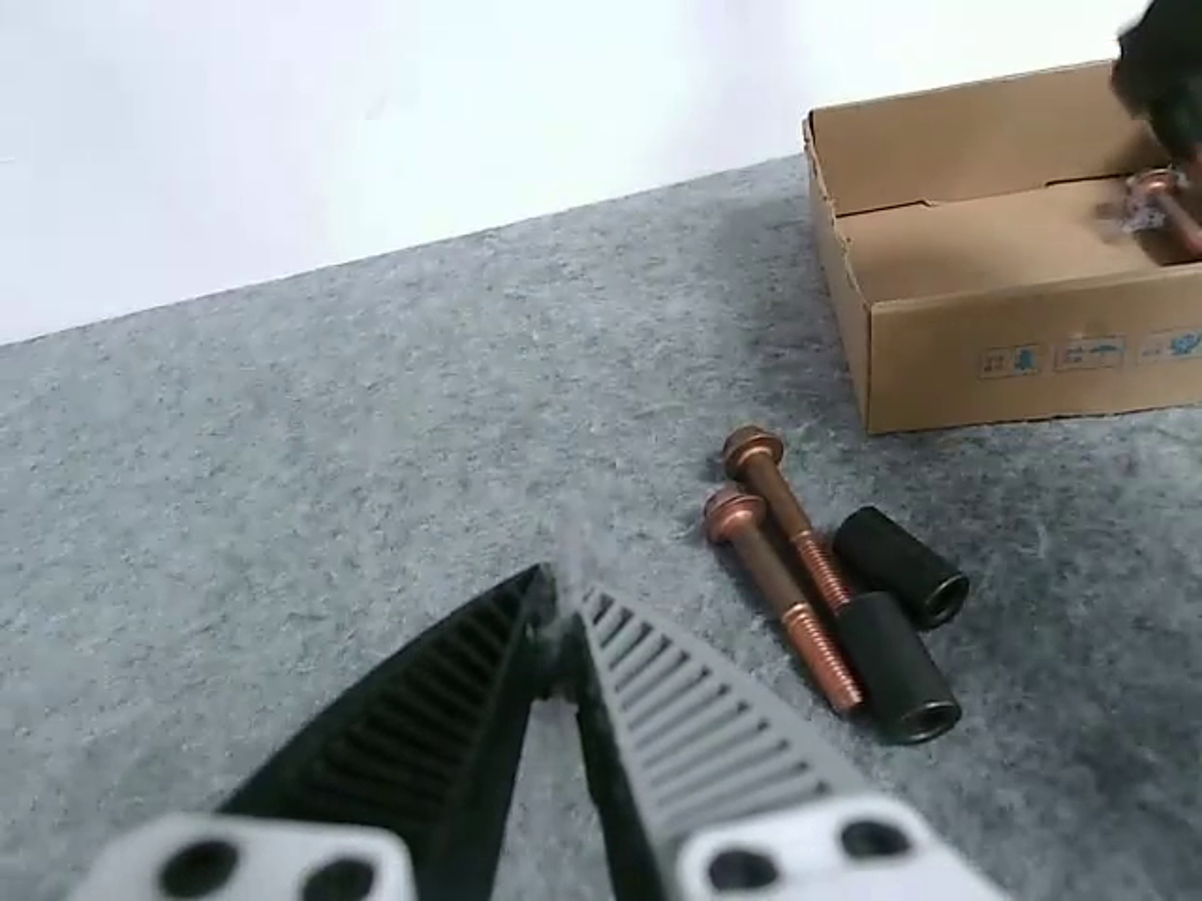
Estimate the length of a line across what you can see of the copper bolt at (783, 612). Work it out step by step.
Actual size ~ 6.8 cm
Edges: (721, 491), (832, 706)
Apparent size = sqrt((832 - 721)**2 + (706 - 491)**2) = 242 px
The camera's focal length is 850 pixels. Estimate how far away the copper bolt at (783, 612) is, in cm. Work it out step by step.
Depth = focal length * actual size / apparent size = 850 * 6.8 / 242 = 23.9 cm
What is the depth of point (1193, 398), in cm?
25.6
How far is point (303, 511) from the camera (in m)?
0.302
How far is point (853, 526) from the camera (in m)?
0.233
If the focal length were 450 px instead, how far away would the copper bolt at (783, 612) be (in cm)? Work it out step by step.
Depth = focal length * actual size / apparent size = 450 * 6.8 / 242 = 12.6 cm
